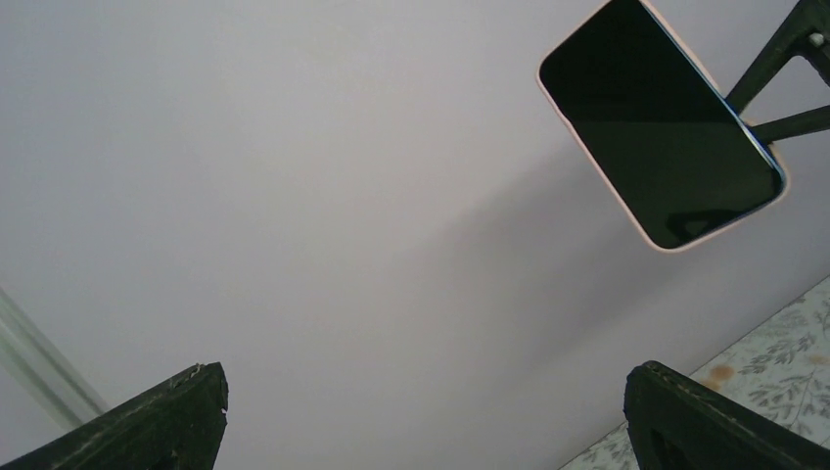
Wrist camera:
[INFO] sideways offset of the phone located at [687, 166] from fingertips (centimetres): right by 14.9
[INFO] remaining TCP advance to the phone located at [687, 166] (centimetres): 16.2
